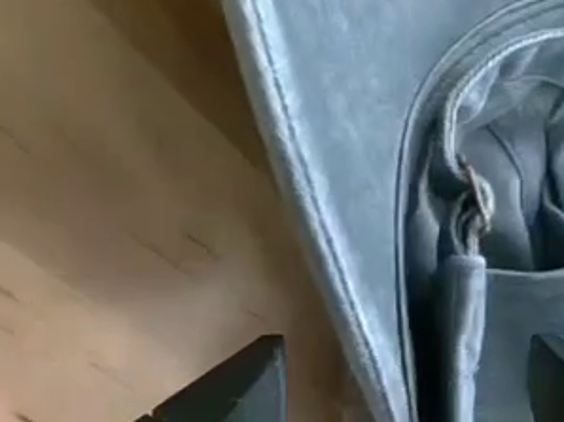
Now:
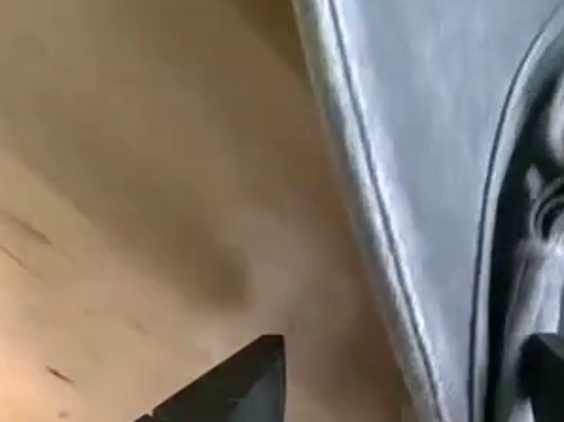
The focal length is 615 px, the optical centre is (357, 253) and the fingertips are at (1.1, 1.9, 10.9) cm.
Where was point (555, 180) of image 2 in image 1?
[459, 197]
